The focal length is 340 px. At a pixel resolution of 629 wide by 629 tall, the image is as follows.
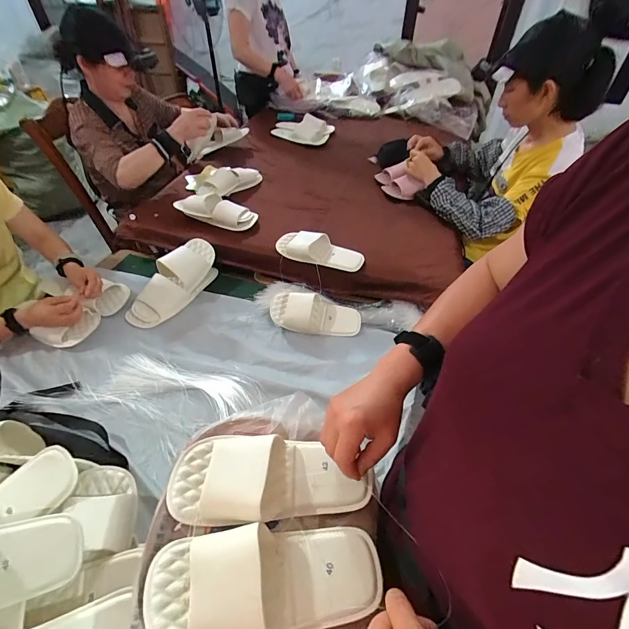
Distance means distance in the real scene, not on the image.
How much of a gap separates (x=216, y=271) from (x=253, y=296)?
0.16 meters

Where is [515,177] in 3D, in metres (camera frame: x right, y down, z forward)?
(0.624, -0.425, 1.069)

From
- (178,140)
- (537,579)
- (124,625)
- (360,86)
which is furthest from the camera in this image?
(360,86)

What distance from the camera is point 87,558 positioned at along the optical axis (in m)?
0.46

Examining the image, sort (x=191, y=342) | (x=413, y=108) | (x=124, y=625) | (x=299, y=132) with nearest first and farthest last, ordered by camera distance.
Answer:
(x=124, y=625), (x=191, y=342), (x=299, y=132), (x=413, y=108)

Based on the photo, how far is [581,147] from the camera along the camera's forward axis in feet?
3.16

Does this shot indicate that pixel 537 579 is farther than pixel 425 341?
No

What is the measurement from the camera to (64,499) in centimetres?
48.5

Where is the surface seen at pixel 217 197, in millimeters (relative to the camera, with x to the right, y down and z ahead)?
(-302, -366, 1074)

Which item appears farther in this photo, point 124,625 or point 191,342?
point 191,342

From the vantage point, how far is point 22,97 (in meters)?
1.94

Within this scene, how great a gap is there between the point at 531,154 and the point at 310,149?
32.14 inches

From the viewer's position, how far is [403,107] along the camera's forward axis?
1733 mm

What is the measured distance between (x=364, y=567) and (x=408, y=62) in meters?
2.34

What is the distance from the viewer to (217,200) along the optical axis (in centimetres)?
107.5

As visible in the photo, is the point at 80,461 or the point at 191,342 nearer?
the point at 80,461

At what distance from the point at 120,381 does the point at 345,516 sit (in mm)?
591

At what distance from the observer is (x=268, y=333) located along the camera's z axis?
876 millimetres

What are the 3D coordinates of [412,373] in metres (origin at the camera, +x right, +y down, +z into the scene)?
(0.112, 0.068, 0.395)

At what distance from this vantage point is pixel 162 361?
799 mm

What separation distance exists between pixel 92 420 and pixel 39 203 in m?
2.25

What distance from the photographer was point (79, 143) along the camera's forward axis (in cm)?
111.9

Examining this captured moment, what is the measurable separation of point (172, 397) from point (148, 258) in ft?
1.82
